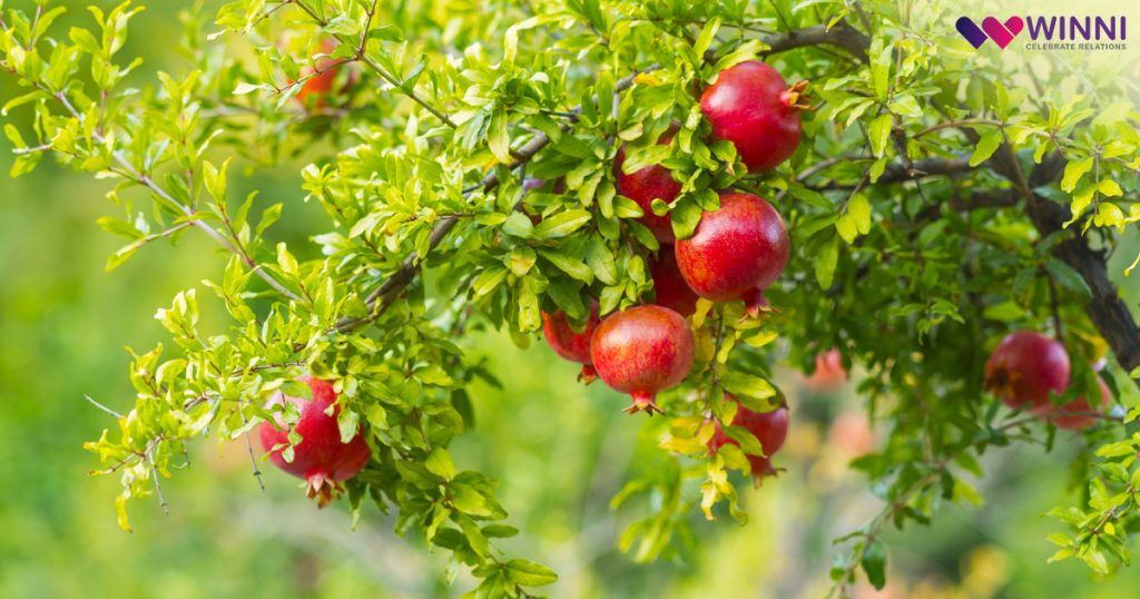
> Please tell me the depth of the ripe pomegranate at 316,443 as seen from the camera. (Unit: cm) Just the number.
123.8
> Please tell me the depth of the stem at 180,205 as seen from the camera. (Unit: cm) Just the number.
133.7
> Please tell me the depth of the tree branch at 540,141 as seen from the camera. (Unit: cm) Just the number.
125.1
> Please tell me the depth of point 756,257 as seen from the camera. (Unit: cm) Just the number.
118.3
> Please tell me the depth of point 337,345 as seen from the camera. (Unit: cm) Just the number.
121.5
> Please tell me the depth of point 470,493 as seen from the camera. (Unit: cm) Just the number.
126.7
